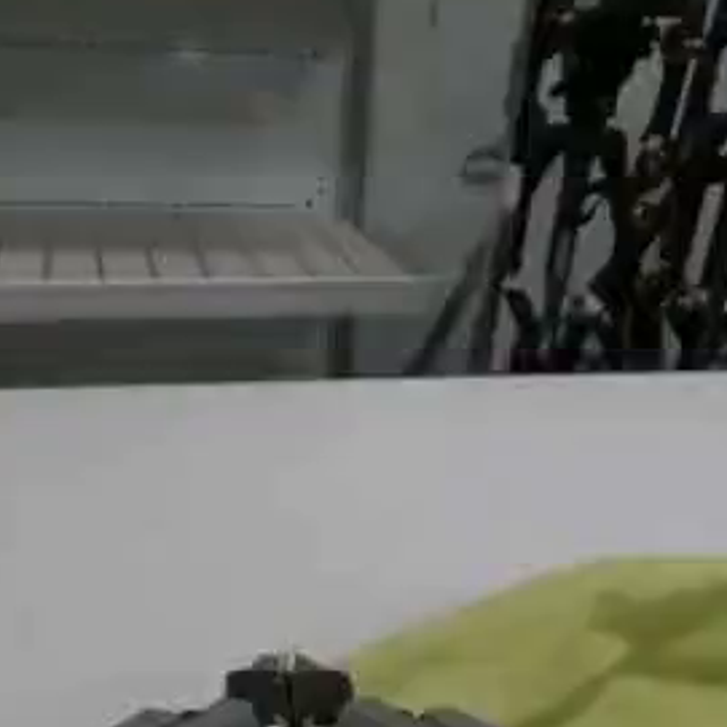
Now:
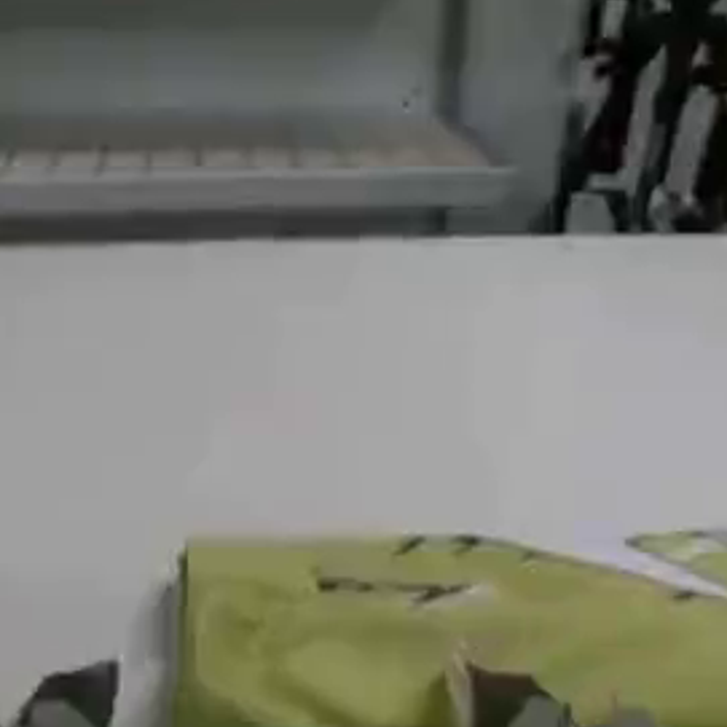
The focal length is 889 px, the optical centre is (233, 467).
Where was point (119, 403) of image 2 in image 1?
[81, 654]
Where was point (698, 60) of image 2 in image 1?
[595, 173]
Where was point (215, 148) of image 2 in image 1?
[114, 247]
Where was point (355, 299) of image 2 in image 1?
[337, 470]
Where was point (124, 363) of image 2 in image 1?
[76, 581]
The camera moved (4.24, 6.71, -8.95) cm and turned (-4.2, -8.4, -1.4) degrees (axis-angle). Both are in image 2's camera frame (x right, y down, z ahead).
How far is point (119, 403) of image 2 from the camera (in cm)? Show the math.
In image 1: (81, 654)
Lens distortion: small
With the camera's turn undone = (81, 654) rotated by (4.2, 8.4, 1.4) degrees = (210, 583)
Parallax in y = 583 - 403 = 180 px
Pixels from centre = 583 - 467 = 116 px
Depth = (focal length * move down - pixels from centre * move ahead) / parallax = (889 * 6.71 - 116 * (-8.95)) / 180 = (5965.19 - (-1038.2)) / 180 = 7003.39 / 180 = 38.9 cm
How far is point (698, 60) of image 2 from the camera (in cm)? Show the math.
In image 1: (595, 173)
Lens distortion: small
With the camera's turn undone = (595, 173) rotated by (4.2, 8.4, 1.4) degrees = (780, 84)
Parallax in x = 780 - 698 = 82 px
Pixels from centre = 780 - 233 = 547 px
Depth = (focal length * move right - pixels from centre * move ahead) / parallax = (889 * 4.24 - 547 * (-8.95)) / 82 = (3769.36 - (-4895.65)) / 82 = 8665.01 / 82 = 105.7 cm
